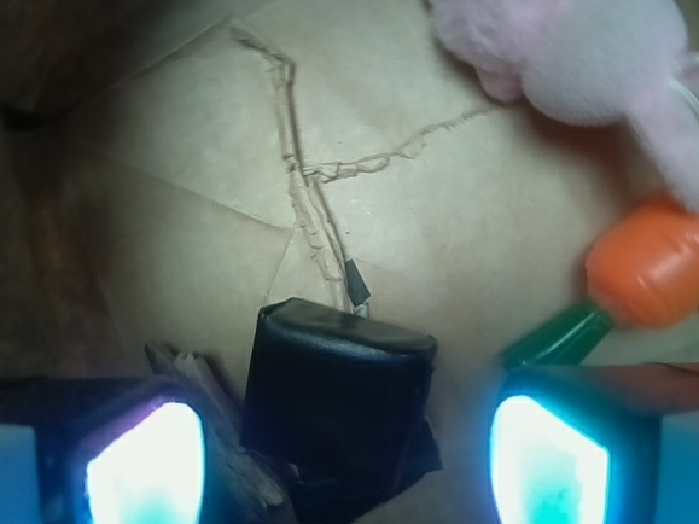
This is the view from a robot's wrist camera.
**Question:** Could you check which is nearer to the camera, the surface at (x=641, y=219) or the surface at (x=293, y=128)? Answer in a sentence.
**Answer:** From the camera's viewpoint, the closer of the surface at (x=641, y=219) and the surface at (x=293, y=128) is the surface at (x=641, y=219).

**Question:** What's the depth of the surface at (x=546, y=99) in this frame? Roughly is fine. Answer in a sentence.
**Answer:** The distance from the camera to the surface at (x=546, y=99) is 9 cm.

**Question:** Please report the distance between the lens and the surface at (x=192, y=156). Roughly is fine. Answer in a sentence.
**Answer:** The surface at (x=192, y=156) has a depth from the camera of 13 cm.

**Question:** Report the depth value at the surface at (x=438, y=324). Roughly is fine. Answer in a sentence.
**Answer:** Measured from the camera, the surface at (x=438, y=324) is 13 cm away.

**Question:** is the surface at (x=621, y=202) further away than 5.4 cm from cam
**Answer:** yep

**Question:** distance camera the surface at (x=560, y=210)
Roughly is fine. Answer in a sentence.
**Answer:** The photo places the surface at (x=560, y=210) at a depth of 12 cm.

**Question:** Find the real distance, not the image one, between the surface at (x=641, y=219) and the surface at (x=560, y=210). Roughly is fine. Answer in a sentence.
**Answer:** The straight-line distance between the surface at (x=641, y=219) and the surface at (x=560, y=210) is 2 cm.

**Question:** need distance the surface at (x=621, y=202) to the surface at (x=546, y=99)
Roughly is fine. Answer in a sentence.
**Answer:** The Euclidean distance from the surface at (x=621, y=202) to the surface at (x=546, y=99) measures 5 cm.

